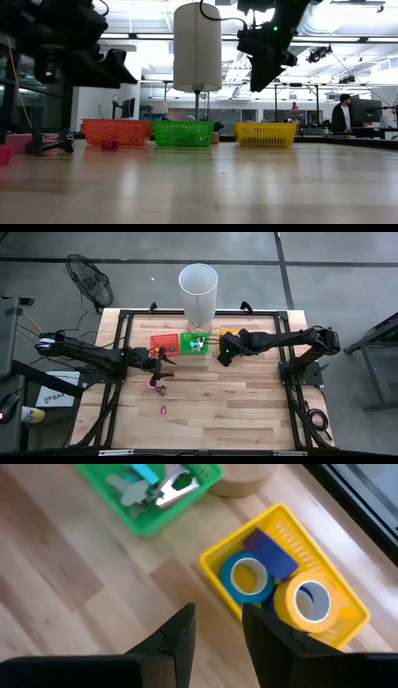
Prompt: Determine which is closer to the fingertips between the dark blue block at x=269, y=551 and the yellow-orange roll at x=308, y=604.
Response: dark blue block

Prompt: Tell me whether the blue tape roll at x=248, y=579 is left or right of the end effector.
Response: right

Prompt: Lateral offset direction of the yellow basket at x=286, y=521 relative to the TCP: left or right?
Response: right

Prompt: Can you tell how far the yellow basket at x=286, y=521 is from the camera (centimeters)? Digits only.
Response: 21.6

